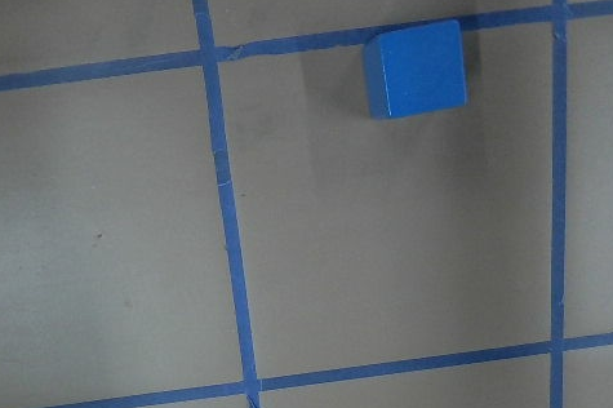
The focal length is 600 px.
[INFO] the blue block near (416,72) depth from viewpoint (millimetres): 360
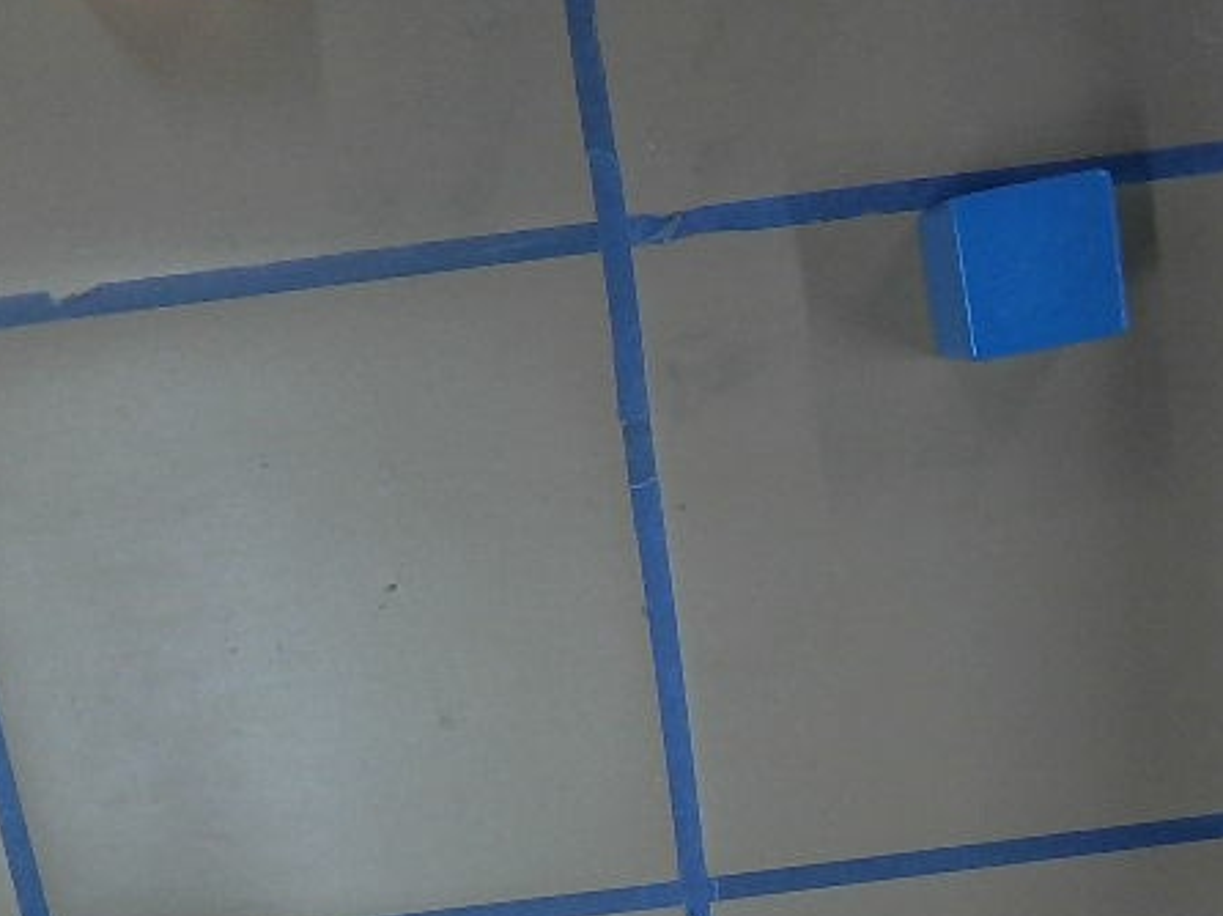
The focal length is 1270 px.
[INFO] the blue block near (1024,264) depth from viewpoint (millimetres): 385
